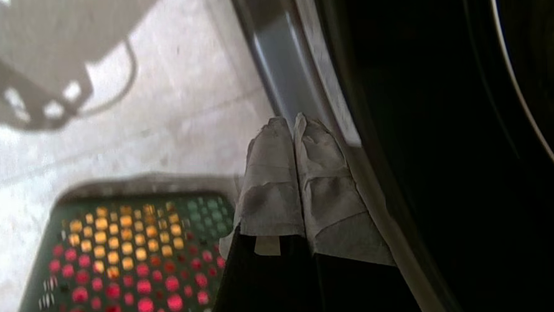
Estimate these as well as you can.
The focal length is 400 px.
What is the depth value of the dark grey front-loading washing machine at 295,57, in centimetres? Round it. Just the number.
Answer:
25
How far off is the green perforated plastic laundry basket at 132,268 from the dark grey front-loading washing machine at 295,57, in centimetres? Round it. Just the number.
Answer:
42
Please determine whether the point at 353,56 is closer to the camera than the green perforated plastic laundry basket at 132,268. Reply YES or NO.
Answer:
YES
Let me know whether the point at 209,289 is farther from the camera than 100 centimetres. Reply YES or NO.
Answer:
NO
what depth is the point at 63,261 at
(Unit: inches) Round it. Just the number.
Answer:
21
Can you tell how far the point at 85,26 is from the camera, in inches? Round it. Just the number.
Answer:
19
